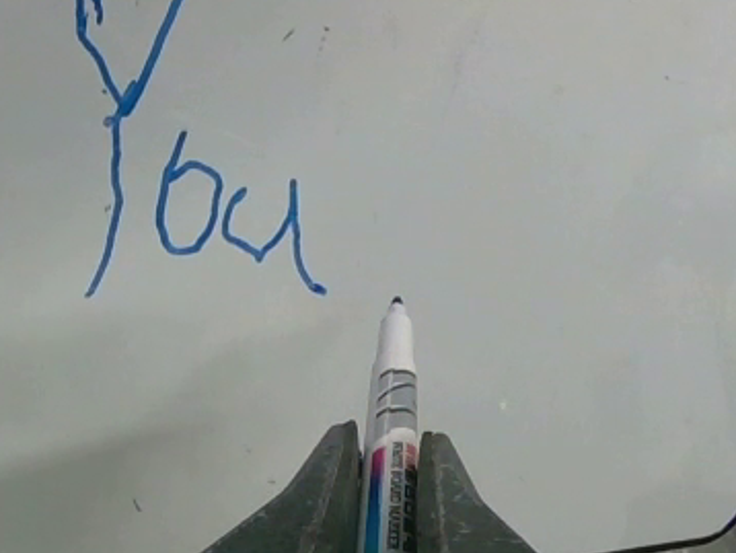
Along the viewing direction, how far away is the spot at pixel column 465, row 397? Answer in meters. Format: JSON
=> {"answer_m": 0.305}
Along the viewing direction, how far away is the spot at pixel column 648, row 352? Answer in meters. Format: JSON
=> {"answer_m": 0.338}
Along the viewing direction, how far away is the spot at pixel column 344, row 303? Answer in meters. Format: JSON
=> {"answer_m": 0.268}
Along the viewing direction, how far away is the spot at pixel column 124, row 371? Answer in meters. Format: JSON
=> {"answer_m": 0.246}
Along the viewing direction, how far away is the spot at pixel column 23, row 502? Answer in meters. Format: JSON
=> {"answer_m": 0.249}
